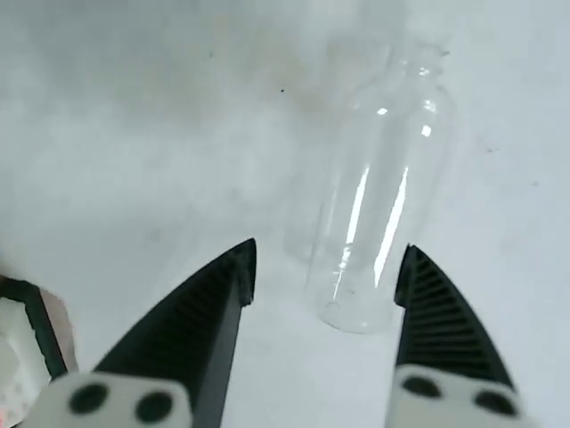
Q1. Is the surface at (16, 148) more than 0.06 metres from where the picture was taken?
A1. yep

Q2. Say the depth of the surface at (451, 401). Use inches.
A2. The surface at (451, 401) has a depth from the camera of 3 inches.

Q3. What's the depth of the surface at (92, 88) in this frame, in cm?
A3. Along the camera's viewing axis, the surface at (92, 88) is 15 centimetres out.

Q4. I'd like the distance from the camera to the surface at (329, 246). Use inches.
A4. The estimated depth of the surface at (329, 246) from the camera is 7 inches.

